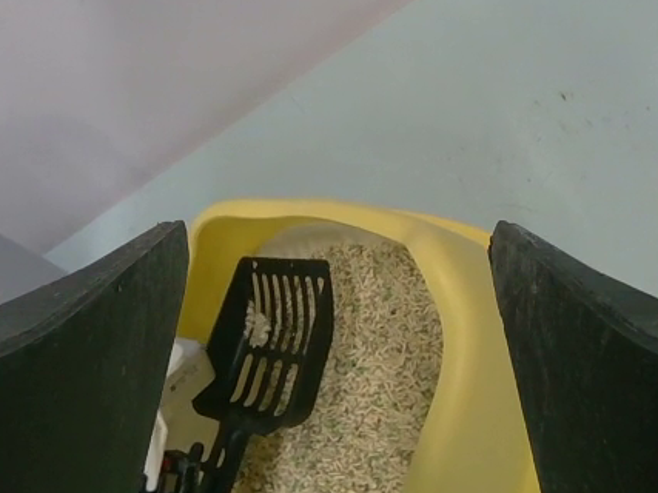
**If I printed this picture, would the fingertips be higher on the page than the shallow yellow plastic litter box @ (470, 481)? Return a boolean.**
True.

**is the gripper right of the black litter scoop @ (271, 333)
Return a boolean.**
true

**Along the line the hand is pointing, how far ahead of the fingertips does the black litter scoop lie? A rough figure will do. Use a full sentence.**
Looking down the gripper's axis, the fingertips are behind the black litter scoop by 10 centimetres.

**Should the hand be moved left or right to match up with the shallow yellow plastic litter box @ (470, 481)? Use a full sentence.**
For alignment with the shallow yellow plastic litter box, the direction of travel is right.

